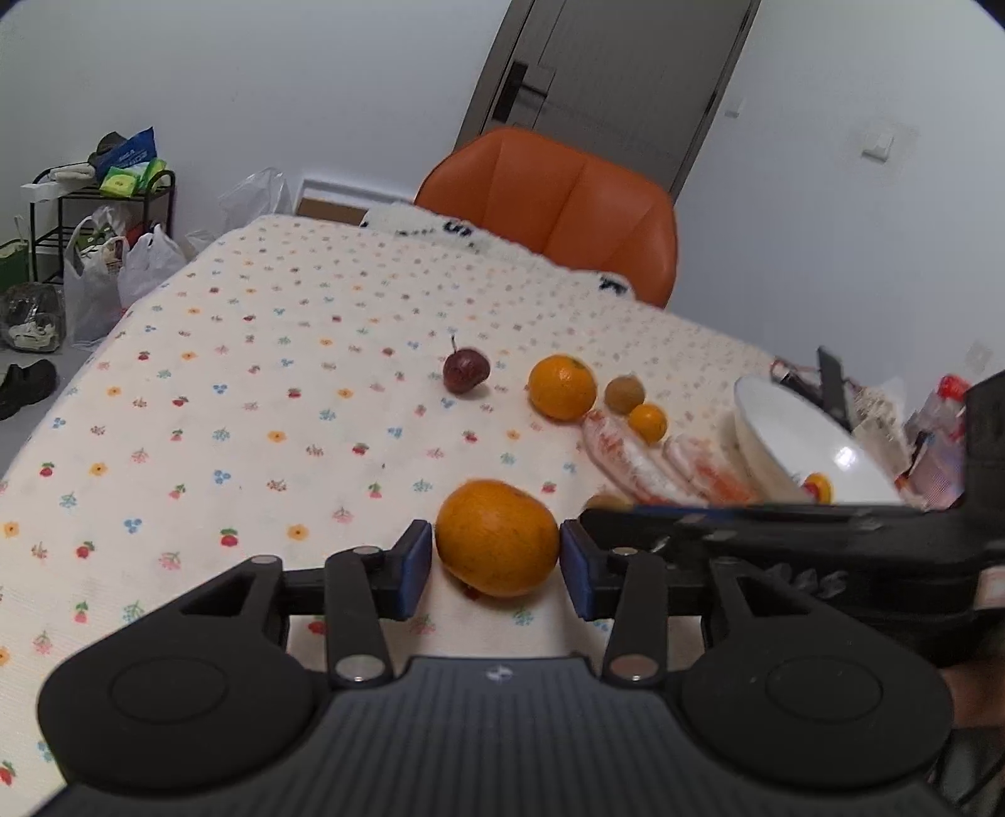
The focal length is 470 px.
Query: What's the actual width across the big orange located at x=497, y=537?
(A) 3 cm (B) 4 cm
Result: (B)
Query: Camera-to-brown fruit located at x=626, y=393 range?
(A) 30 cm (B) 19 cm
Result: (A)
Query: Give me the range from the camera to the cloth located at x=267, y=404.
(A) 211 cm (B) 44 cm (C) 96 cm (D) 20 cm
Result: (D)
